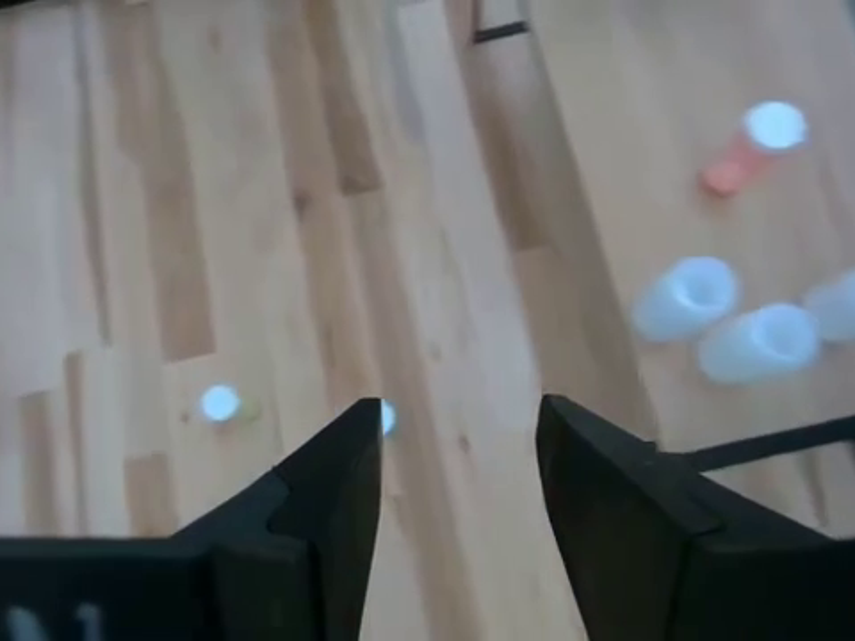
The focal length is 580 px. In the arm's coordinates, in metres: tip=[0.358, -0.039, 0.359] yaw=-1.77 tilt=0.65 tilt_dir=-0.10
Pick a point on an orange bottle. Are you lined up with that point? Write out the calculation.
Orange bottle: at (773, 130)
Going straight down, the gripper lands at: (455, 479)
Error right in the image ~ 0.163 m
Error up in the image ~ 0.163 m
Image right, in the arm's axes = (cos(yaw), sin(yaw)) = (cos(-1.77), sin(-1.77)) = (-0.198, -0.980)
Image up, in the arm's axes = (-sin(yaw), cos(yaw)) = (0.980, -0.198)
Move = error right * image right + error up * image up = 0.163 * (-0.198, -0.980) + 0.163 * (0.980, -0.198) = (0.127, -0.192) m
Target = tip + move = (0.358, -0.039) + (0.127, -0.192) = (0.485, -0.231) m
Length of the move = sqrt(0.127**2 + (-0.192)**2) = 0.230 m
Lined up (within 0.02 m)? 0.230 >= 0.02, so no
